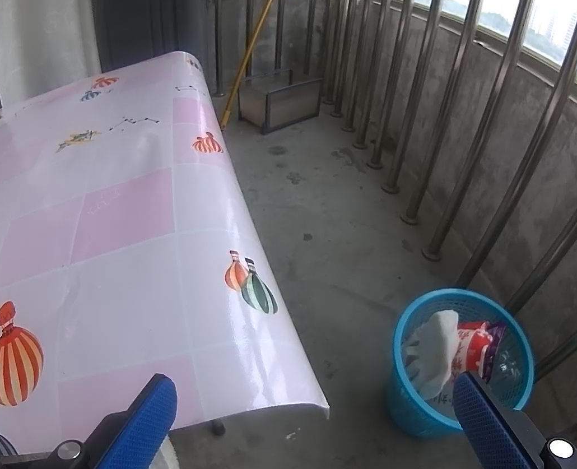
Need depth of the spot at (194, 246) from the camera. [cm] Approximately 23.3 cm
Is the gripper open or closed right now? The gripper is open, with its two fingers spread wide apart.
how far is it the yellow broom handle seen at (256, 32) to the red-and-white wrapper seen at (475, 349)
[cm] Approximately 132.5 cm
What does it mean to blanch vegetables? Boil them briefly, then cool them in ice water.
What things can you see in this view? I can see a table with a balloon-patterned cover, a blue bin with trash in it, metal bars, a yellow pole and a box-like object on the floor.
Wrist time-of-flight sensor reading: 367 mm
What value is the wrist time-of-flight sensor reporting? 367 mm
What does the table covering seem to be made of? It seems to be made of shiny plastic or vinyl.
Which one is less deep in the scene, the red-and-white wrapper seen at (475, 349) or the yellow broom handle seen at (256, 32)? The red-and-white wrapper
